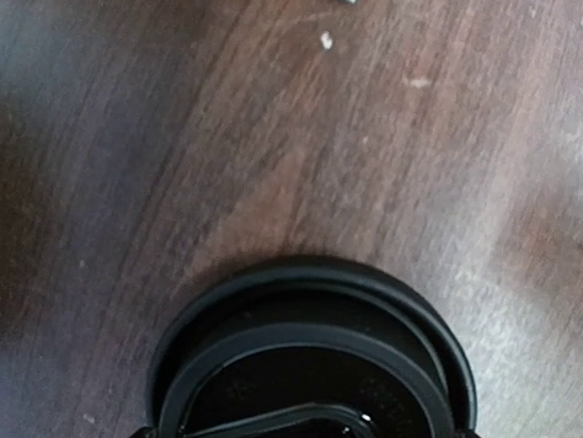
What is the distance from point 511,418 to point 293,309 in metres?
0.07

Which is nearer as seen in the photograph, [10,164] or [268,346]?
[268,346]

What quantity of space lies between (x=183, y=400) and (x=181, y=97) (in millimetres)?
74

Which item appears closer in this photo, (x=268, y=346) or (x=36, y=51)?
(x=268, y=346)

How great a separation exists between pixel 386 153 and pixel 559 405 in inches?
3.51

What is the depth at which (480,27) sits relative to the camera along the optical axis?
0.09 meters

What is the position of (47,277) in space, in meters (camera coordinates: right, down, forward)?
(-0.075, 0.017, 0.111)

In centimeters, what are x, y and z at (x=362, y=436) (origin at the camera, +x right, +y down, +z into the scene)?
(1.6, 4.9, 8.3)

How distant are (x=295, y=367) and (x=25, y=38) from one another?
129 mm

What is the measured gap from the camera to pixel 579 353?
0.307ft

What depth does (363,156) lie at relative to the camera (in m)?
0.10

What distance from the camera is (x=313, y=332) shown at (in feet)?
0.27

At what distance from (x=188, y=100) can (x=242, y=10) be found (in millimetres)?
28

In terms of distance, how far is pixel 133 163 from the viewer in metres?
0.11

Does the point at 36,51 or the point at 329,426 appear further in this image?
the point at 36,51

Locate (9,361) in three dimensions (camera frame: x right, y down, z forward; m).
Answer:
(-0.099, 0.048, 0.116)

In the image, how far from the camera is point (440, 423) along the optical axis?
7.9 centimetres

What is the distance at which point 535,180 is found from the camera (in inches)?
3.67

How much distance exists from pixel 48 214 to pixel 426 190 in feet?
0.35

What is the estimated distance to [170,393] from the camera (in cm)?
8.5

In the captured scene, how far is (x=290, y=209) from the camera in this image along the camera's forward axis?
10.1 centimetres
